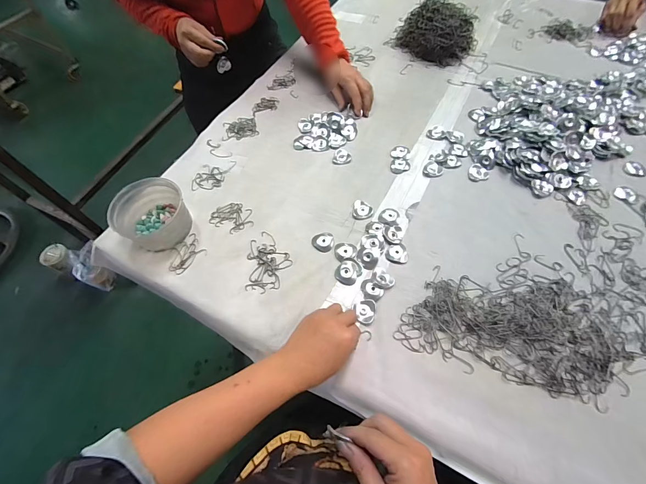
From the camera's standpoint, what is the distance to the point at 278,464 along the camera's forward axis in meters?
0.36

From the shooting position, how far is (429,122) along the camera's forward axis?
0.66 meters

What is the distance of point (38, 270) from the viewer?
1.39 m

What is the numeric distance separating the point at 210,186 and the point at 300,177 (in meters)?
0.17

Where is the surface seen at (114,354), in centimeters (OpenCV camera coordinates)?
(-86.8, 46.8, 129.6)

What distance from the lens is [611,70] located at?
0.73 metres

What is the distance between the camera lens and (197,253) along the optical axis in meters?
0.52

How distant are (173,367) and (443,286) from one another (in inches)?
42.40

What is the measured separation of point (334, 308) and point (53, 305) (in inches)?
58.49

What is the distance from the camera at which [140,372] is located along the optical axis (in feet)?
4.17

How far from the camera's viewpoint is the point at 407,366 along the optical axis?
0.43 meters

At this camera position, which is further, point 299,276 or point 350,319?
point 299,276

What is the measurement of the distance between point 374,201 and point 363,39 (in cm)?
54.4

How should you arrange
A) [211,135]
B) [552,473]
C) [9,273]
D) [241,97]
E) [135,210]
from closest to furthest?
[552,473], [135,210], [211,135], [241,97], [9,273]

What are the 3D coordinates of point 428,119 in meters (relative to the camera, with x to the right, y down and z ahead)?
(0.225, -0.261, 0.665)

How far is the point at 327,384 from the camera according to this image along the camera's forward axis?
42.4cm

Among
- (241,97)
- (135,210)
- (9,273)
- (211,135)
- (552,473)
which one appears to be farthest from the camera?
(9,273)

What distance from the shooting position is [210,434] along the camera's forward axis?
0.30 m

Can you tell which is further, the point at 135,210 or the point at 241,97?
the point at 241,97

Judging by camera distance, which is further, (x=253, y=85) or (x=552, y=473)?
(x=253, y=85)

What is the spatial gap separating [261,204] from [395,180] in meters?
0.25

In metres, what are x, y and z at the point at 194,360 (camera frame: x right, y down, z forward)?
(-0.490, 0.454, 1.188)

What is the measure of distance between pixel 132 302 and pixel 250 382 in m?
1.27
